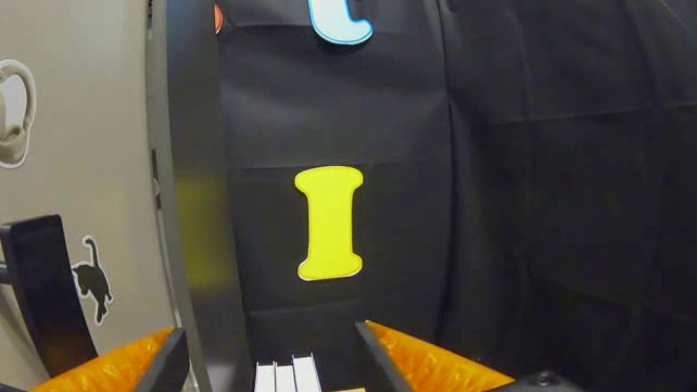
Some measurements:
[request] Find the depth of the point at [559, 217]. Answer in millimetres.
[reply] roughly 618 millimetres
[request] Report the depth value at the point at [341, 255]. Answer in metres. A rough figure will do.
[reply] roughly 0.81 metres
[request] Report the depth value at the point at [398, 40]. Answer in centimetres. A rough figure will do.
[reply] roughly 88 centimetres
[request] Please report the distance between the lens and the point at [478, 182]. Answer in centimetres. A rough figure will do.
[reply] roughly 84 centimetres
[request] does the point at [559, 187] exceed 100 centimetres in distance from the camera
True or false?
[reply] false
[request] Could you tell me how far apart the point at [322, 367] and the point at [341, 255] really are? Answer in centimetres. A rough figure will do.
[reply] roughly 35 centimetres
